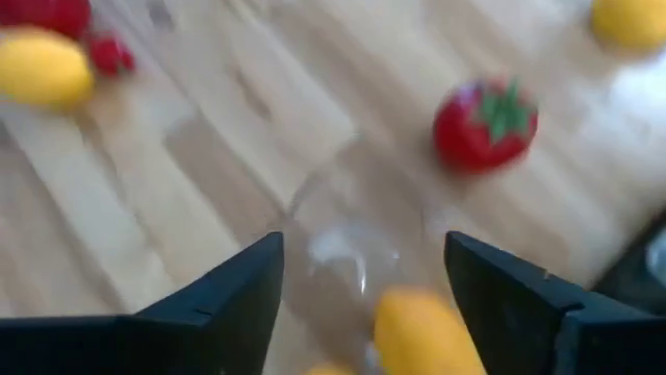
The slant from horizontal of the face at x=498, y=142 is 34 deg.
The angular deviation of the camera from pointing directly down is 14 deg.
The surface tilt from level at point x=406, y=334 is 26 deg.
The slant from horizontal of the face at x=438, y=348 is 2 deg.
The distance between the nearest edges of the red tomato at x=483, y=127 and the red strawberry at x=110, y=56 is 25.0 cm.
